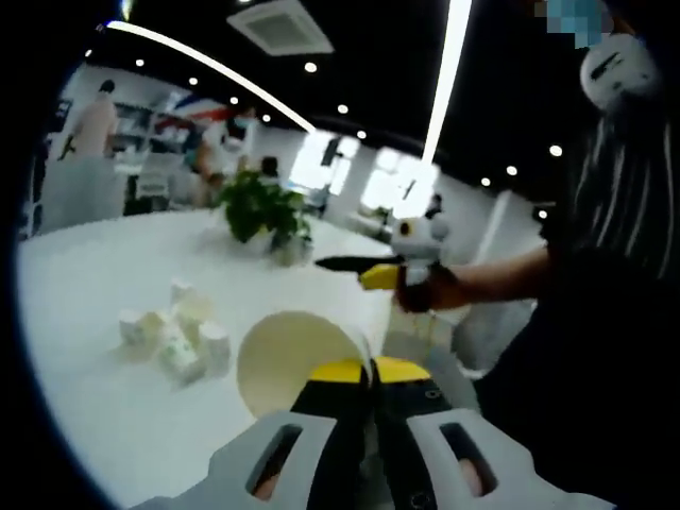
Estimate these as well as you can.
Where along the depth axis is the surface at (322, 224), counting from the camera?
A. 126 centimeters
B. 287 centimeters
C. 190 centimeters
C.
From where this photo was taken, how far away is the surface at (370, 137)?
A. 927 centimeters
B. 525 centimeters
B.
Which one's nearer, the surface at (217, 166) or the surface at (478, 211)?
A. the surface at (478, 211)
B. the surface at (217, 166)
B.
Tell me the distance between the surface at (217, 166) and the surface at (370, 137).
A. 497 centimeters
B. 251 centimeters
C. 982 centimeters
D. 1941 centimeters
A.
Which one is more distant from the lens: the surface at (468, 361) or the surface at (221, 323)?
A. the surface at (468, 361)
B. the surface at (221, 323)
A.
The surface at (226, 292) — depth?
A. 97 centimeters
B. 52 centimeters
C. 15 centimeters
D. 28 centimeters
B.
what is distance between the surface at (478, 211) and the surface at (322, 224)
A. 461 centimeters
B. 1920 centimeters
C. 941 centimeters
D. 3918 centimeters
A.
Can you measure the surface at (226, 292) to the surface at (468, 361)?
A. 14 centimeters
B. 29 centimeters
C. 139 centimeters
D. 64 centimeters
C.
